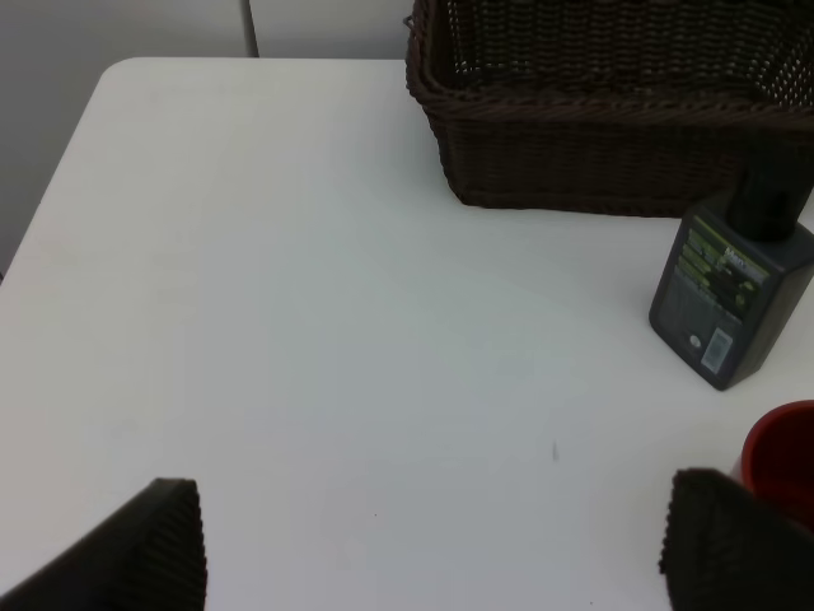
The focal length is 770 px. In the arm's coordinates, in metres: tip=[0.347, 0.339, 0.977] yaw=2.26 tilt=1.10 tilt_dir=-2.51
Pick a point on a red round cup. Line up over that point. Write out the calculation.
Red round cup: at (784, 453)
Going straight down, the gripper lands: below the image
Error right in the image ~ 0.194 m
Error up in the image ~ 0.127 m
Image right, in the arm's axes = (cos(yaw), sin(yaw)) = (cos(2.26), sin(2.26)) = (-0.636, 0.772)
Image up, in the arm's axes = (-sin(yaw), cos(yaw)) = (-0.772, -0.636)
Move = error right * image right + error up * image up = 0.194 * (-0.636, 0.772) + 0.127 * (-0.772, -0.636) = (-0.221, 0.069) m
Target = tip + move = (0.347, 0.339) + (-0.221, 0.069) = (0.126, 0.408) m
Length of the move = sqrt((-0.221)**2 + 0.069**2) = 0.232 m
Already lined up (within 0.02 m)? 0.232 >= 0.02, so no
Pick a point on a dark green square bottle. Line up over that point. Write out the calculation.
Dark green square bottle: at (726, 299)
Going straight down, the gripper lands: below the image
Error right in the image ~ 0.185 m
Error up in the image ~ 0.213 m
Image right, in the arm's axes = (cos(yaw), sin(yaw)) = (cos(2.26), sin(2.26)) = (-0.636, 0.772)
Image up, in the arm's axes = (-sin(yaw), cos(yaw)) = (-0.772, -0.636)
Move = error right * image right + error up * image up = 0.185 * (-0.636, 0.772) + 0.213 * (-0.772, -0.636) = (-0.282, 0.007) m
Target = tip + move = (0.347, 0.339) + (-0.282, 0.007) = (0.065, 0.346) m
Length of the move = sqrt((-0.282)**2 + 0.007**2) = 0.282 m
Already lined up (within 0.02 m)? 0.282 >= 0.02, so no
